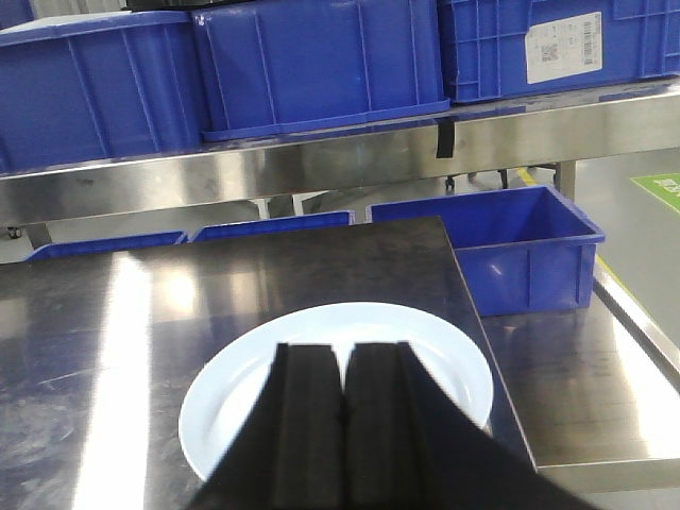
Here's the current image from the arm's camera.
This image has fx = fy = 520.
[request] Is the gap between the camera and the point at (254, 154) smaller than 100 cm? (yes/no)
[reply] yes
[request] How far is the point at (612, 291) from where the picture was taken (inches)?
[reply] 46.5 in
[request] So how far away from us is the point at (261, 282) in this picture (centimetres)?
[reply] 51.7 cm
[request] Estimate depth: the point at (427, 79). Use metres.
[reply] 0.647 m
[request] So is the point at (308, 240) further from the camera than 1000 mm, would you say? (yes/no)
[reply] no
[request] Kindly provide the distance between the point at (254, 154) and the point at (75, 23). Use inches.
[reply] 9.4 in
